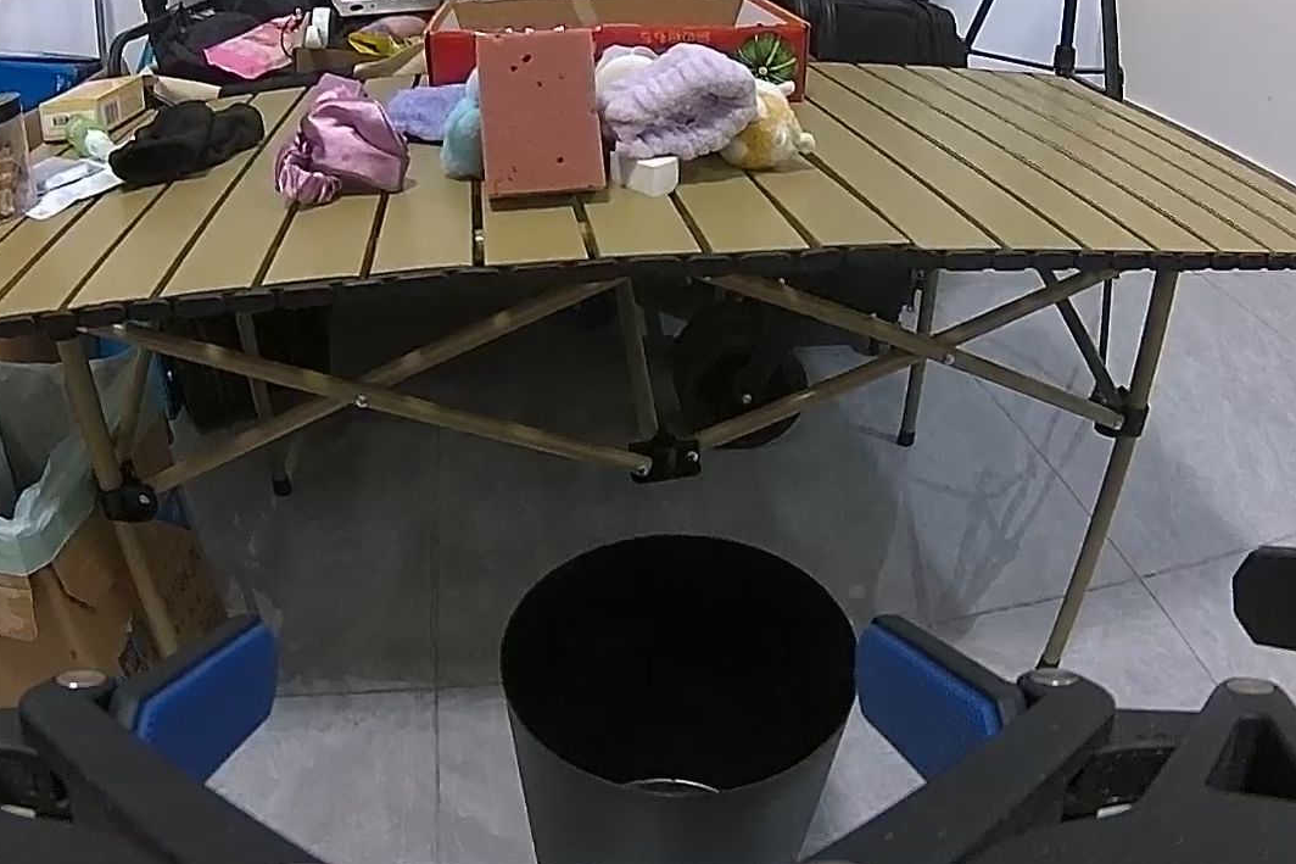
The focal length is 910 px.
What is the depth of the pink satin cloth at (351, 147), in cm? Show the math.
True span ≈ 7.4 cm
Endpoints: (326, 203), (373, 100)
Span in the image = sqrt((373 - 326)^2 + (203 - 100)^2) = 113 px
Depth = focal length * true span / span in the image = 910 * 7.4 / 113 = 59.6 cm
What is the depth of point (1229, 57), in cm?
203.0
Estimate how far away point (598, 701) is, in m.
0.655
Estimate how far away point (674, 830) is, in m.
0.456
